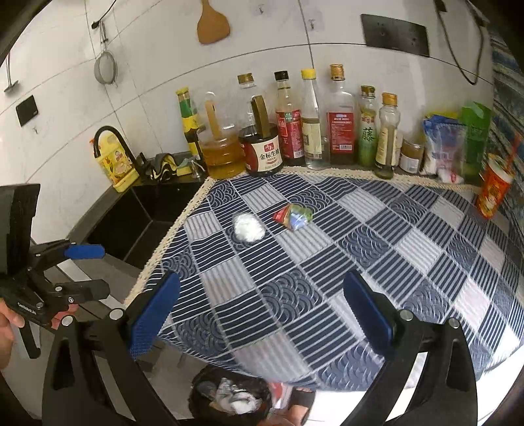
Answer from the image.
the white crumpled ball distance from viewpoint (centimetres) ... 32.7
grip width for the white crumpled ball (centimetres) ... 5.3
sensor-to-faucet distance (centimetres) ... 58.5
